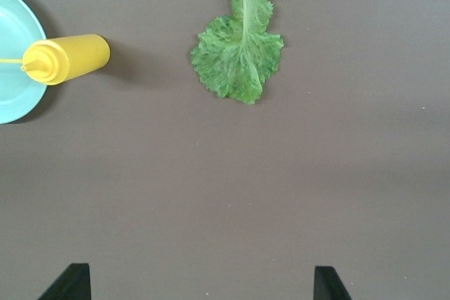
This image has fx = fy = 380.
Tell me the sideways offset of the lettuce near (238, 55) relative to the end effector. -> Looks like 1.0 in to the right.
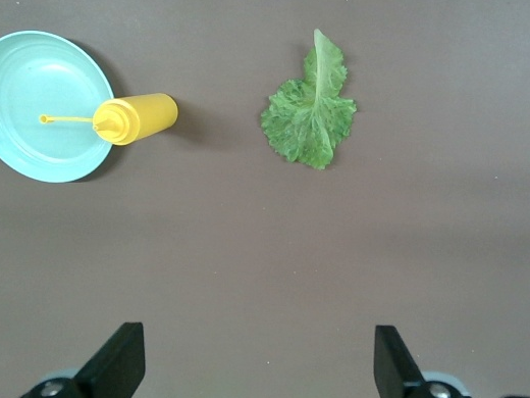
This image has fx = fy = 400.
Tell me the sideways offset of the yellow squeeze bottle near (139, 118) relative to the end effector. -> Looks like 5.7 in to the left.
